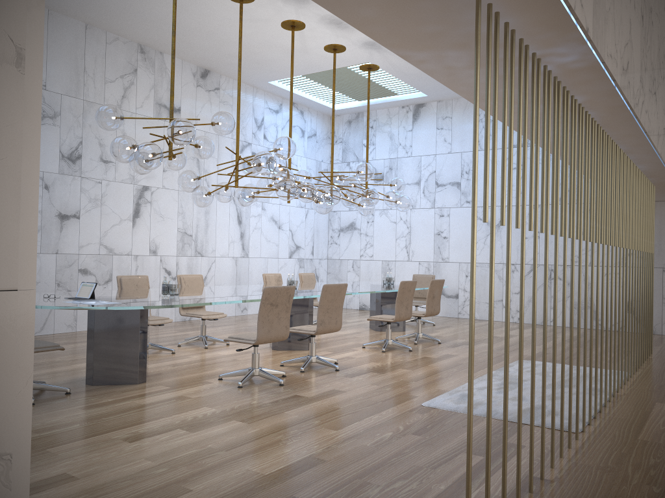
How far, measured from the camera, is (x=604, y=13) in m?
3.40

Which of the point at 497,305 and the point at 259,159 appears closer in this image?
the point at 259,159

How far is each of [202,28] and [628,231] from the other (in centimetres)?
711

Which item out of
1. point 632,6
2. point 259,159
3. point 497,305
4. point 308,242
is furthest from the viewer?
point 308,242

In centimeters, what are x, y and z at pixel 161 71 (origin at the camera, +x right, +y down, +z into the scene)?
(-314, -326, 1058)

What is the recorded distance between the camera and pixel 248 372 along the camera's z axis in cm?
584

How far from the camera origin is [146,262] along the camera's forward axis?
10.4 m

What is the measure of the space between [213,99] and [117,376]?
292 inches

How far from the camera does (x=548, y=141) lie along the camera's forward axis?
136 inches

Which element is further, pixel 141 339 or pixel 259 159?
pixel 259 159

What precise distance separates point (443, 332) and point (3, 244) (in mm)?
10027

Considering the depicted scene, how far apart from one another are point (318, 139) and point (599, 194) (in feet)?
34.2

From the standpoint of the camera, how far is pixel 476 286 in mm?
12743

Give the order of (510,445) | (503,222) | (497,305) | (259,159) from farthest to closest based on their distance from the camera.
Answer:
(497,305), (259,159), (510,445), (503,222)

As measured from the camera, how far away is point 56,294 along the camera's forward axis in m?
6.03

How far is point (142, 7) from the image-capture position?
8.68 metres

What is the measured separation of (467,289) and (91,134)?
8241mm

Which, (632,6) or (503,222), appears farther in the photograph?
(632,6)

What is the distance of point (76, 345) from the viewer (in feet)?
26.0

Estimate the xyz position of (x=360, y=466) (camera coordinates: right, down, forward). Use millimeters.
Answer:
(171, 1351, 3571)

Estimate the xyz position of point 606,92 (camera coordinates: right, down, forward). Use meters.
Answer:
(1.93, -1.10, 4.04)

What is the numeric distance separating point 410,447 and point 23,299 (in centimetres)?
369

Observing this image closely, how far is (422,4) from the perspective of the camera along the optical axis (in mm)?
2722
